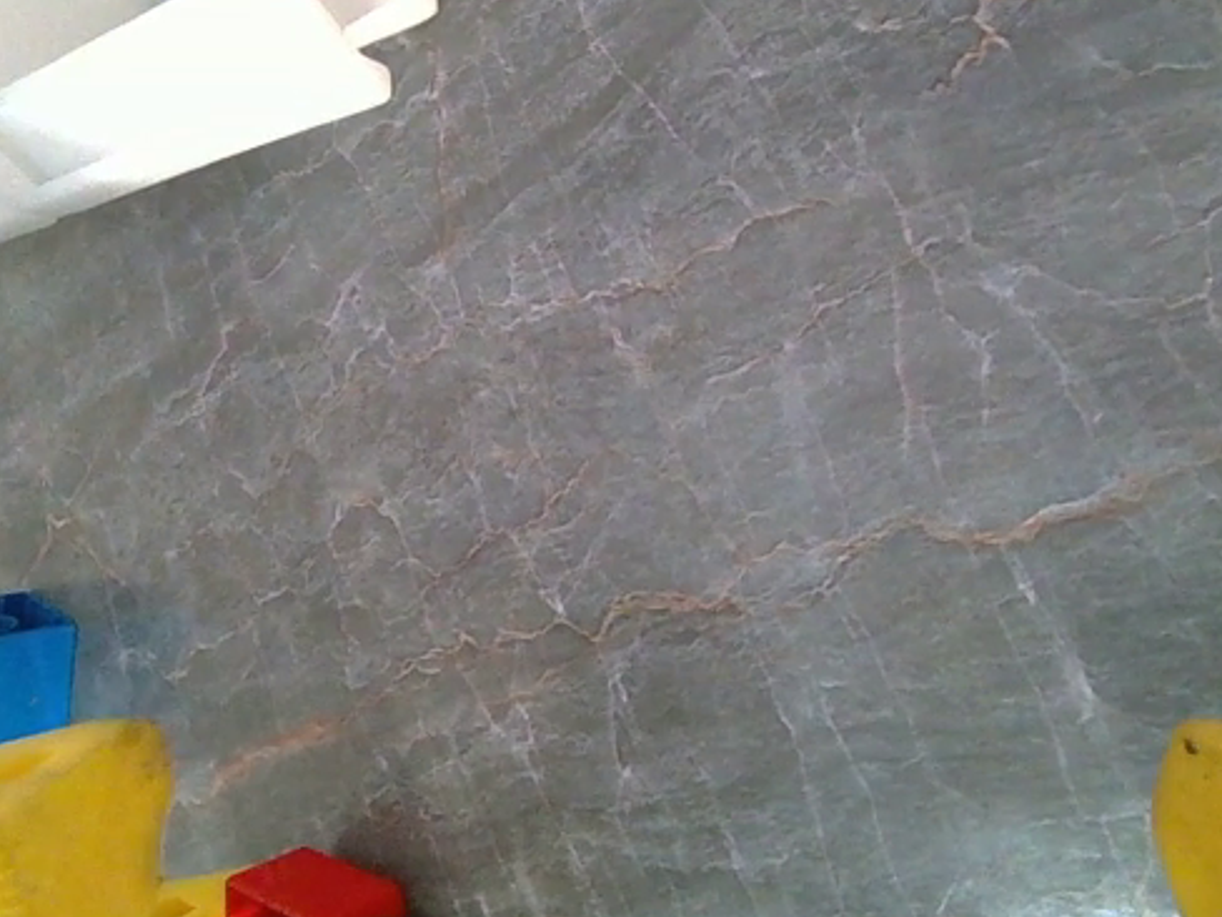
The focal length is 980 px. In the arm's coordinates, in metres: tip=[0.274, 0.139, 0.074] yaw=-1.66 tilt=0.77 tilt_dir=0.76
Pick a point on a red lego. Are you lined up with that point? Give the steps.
Red lego: pixel (296, 903)
Spot straight below the gripper: (907, 650)
Error right in the image: about -0.116 m
Error up in the image: about -0.061 m
Image right, in the arm's axes = (cos(yaw), sin(yaw)) = (cos(-1.66), sin(-1.66)) = (-0.089, -0.996)
Image up, in the arm's axes = (-sin(yaw), cos(yaw)) = (0.996, -0.089)
Move = error right * image right + error up * image up = -0.116 * (-0.089, -0.996) + (-0.061) * (0.996, -0.089) = (-0.050, 0.121) m
Goal = tip + move = (0.274, 0.139) + (-0.050, 0.121) = (0.224, 0.260) m
Length of the move = sqrt((-0.050)^2 + 0.121^2) = 0.131 m
Lined up (within 0.02 m)? 0.131 >= 0.02, so no
